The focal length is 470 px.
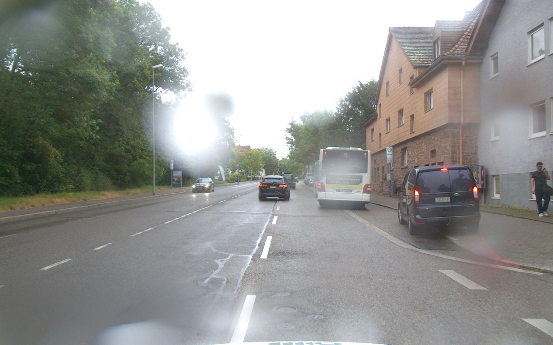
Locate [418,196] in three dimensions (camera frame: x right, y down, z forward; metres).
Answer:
(3.63, 0.67, 12.30)

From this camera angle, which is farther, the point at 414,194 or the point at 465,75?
the point at 465,75

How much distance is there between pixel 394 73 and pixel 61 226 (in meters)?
26.1

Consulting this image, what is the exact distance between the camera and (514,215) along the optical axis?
53.6 feet

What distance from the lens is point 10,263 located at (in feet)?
26.0

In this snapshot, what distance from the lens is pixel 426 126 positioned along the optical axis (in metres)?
26.3

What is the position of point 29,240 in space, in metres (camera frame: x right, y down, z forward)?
(-5.93, 1.59, 10.97)

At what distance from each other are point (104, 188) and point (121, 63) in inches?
404

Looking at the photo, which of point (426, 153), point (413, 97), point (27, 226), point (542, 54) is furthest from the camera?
point (413, 97)

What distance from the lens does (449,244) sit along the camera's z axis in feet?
38.9

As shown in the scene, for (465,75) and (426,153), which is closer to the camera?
(465,75)

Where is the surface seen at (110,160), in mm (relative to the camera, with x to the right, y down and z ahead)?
(-16521, -874, 45063)

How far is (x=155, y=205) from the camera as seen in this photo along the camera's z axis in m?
24.1

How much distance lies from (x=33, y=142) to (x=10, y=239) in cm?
1610

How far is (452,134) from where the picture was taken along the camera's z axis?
22947 mm

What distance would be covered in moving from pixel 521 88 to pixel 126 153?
3396 centimetres

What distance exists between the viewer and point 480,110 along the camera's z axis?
2272cm

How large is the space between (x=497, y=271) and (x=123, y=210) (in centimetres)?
1650

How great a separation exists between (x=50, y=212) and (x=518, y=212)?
18.9 meters

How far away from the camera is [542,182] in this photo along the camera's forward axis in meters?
15.8

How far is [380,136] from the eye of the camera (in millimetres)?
39239

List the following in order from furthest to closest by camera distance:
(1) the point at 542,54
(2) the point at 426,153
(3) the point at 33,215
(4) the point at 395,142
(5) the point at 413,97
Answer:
(4) the point at 395,142, (5) the point at 413,97, (2) the point at 426,153, (3) the point at 33,215, (1) the point at 542,54

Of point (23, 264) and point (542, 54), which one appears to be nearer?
point (23, 264)
